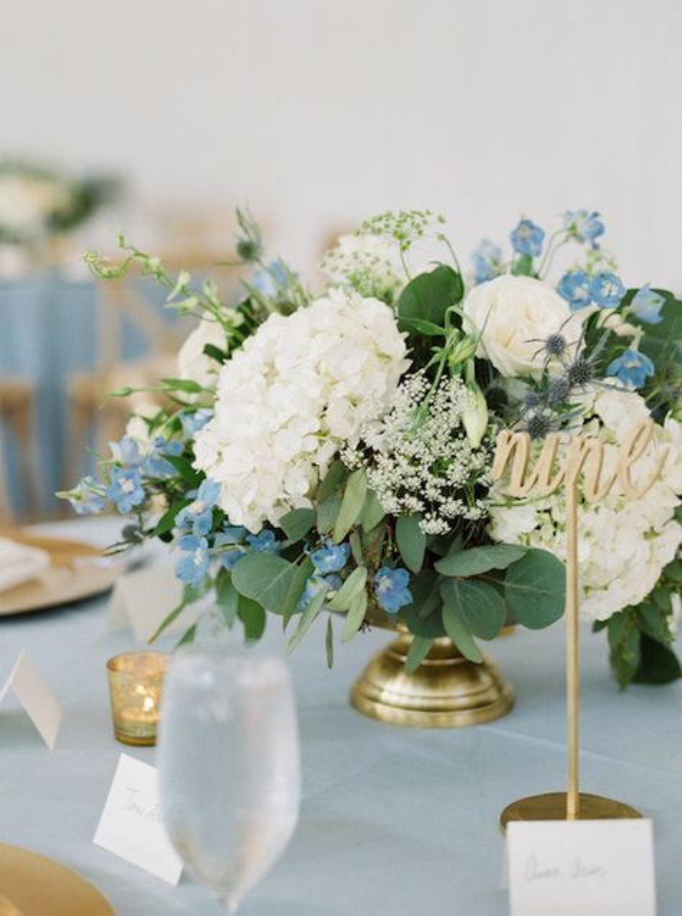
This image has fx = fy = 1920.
**From the image, estimate how long the amber votive holder near (135,695) really is. Report lengths in inches. Write numbers in words.**
Three inches.

**how wide the clear water glass near (228,764) is? Report lengths in inches. Write numbers in words.**
Three inches.

**longest dimension the handwritten place card near (582,869)
Report lengths in inches. Write numbers in words.**
Three inches.

**Which is the far one, the gold table number sign near (593,489) or the clear water glass near (228,764)?**
The gold table number sign.

**farther from camera: the amber votive holder near (135,695) or the handwritten place card near (582,869)?**
The amber votive holder.

**Measure the handwritten place card near (582,869) to the gold table number sign near (593,489), straight line. Report lengths in inches. Write numbers in words.**
Nine inches.

